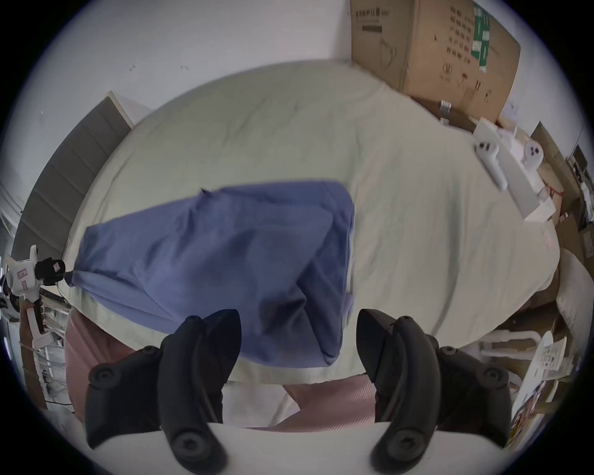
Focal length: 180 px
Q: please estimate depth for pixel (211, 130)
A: Somewhere near 31.8 cm.
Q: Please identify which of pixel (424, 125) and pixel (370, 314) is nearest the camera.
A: Pixel (370, 314), it seems.
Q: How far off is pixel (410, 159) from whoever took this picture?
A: Roughly 22.4 cm from the viewpoint.
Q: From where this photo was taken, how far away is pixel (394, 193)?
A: About 20.0 cm from the camera.
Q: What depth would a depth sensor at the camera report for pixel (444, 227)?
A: Around 17.3 cm.
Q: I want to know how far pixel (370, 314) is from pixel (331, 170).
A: Estimated: 18.8 cm.
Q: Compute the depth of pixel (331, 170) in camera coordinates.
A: Roughly 22.3 cm.
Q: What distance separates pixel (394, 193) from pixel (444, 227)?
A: That's roughly 8.1 cm.
